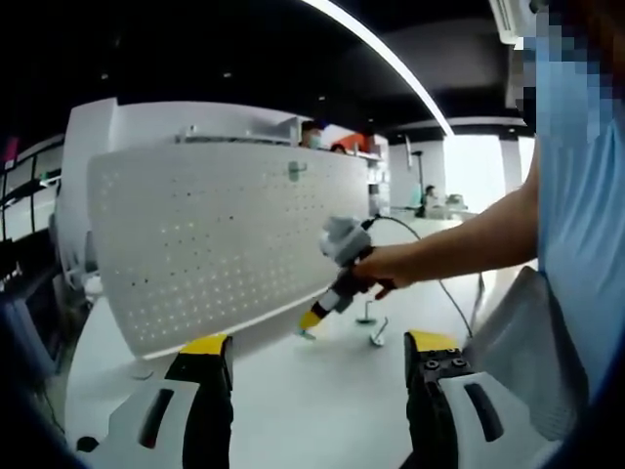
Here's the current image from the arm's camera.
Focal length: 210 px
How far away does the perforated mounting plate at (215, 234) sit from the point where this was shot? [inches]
I'd estimate 13.4 in.
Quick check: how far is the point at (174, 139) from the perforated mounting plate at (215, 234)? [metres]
Best guess: 2.677 m.
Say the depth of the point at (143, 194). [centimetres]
The camera is 23.8 cm from the point at (143, 194).
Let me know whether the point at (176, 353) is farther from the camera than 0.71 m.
No.
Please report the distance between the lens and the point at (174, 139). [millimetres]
Estimated at 1995 mm.
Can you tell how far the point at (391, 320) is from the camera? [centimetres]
About 39.3 cm from the camera.
